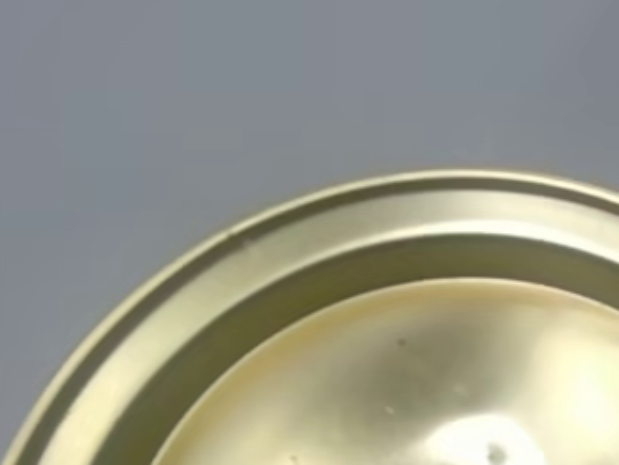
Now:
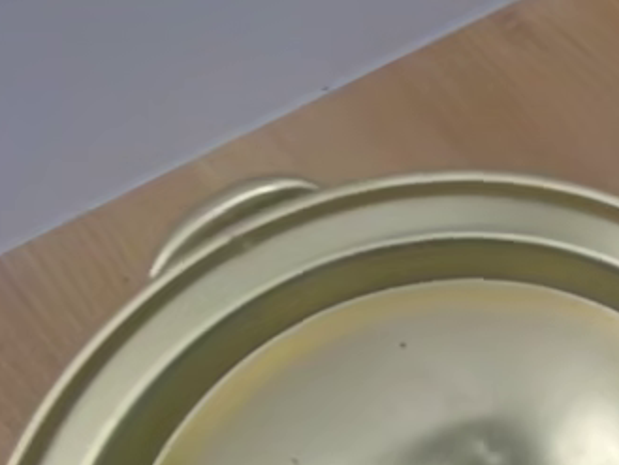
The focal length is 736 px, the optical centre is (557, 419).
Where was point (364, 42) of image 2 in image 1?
hidden
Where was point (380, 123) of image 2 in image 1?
hidden
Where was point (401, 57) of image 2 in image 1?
hidden
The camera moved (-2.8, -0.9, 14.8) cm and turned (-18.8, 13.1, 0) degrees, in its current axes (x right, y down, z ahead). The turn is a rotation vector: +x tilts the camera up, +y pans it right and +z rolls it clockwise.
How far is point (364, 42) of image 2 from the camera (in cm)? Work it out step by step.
Match in image 1: hidden, so can't triangulate
Estimated depth ~ 28.2 cm
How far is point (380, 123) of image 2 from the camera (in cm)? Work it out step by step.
Match in image 1: hidden, so can't triangulate
Estimated depth ~ 27.5 cm
